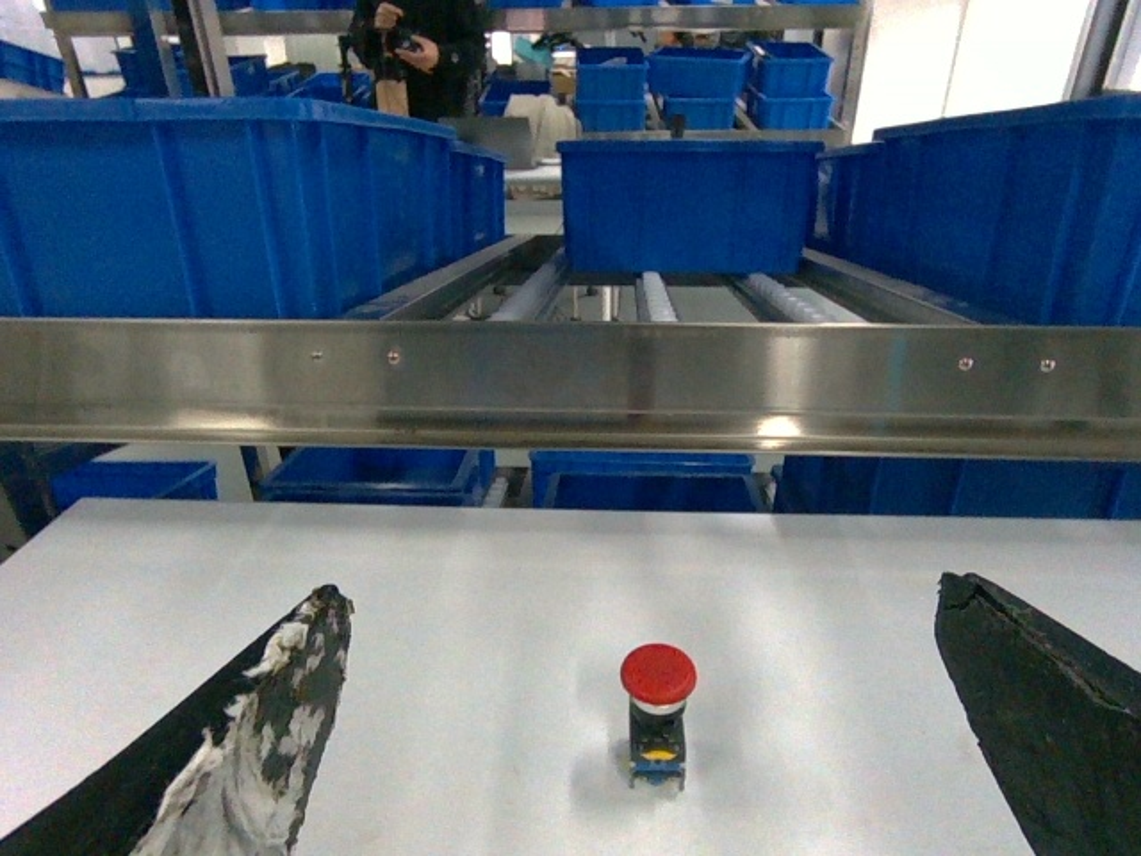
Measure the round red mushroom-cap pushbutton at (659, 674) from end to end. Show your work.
Actual span ≈ 3.7 cm
Endpoints: (621, 674), (696, 674)
Apparent span = 696 − 621 = 75 px
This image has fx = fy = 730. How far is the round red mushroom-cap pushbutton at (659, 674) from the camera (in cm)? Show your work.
Depth = focal length × actual span ÷ apparent span = 730 × 3.7 ÷ 75 = 36.0 cm
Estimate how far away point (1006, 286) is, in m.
0.598
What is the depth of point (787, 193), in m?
0.918
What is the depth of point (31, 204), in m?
0.505
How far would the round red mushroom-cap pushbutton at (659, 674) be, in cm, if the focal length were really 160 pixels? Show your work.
Depth = focal length × actual span ÷ apparent span = 160 × 3.7 ÷ 75 = 7.9 cm
